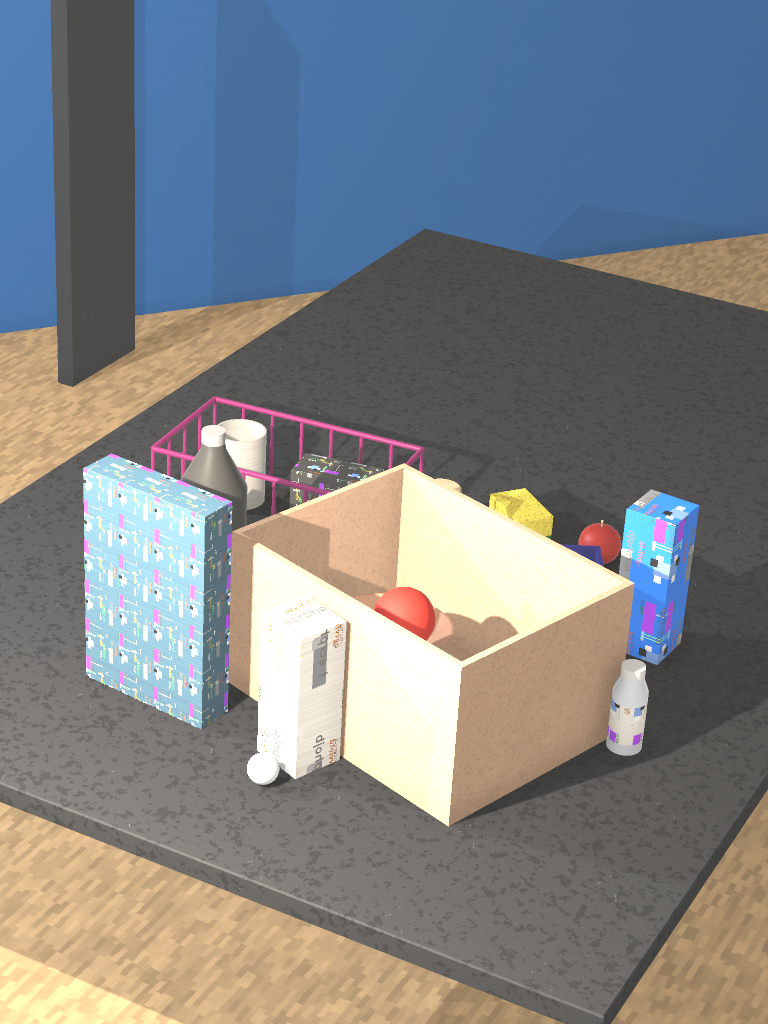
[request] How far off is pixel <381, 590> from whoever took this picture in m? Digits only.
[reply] 2.94
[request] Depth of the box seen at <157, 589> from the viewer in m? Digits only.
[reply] 2.65
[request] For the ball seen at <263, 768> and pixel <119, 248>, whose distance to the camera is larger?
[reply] pixel <119, 248>
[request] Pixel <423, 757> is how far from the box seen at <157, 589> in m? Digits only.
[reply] 0.39
